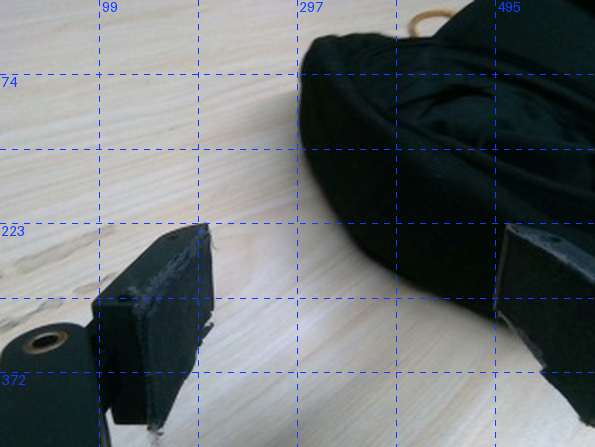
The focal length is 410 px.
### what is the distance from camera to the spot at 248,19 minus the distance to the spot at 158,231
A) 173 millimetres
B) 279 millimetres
A) 173 millimetres

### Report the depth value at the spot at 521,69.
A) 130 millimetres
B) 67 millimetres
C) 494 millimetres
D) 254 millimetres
D) 254 millimetres

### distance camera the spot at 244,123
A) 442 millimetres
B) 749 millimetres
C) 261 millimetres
C) 261 millimetres

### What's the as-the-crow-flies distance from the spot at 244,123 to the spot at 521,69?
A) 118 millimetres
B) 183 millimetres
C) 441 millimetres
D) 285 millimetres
B) 183 millimetres

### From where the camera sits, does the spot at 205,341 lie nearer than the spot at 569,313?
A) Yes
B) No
B) No

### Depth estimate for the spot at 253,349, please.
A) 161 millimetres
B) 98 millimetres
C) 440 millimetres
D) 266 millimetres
A) 161 millimetres

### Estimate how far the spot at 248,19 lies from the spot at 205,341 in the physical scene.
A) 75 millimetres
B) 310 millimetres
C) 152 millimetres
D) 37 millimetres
B) 310 millimetres

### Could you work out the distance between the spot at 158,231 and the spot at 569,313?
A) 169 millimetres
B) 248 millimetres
A) 169 millimetres

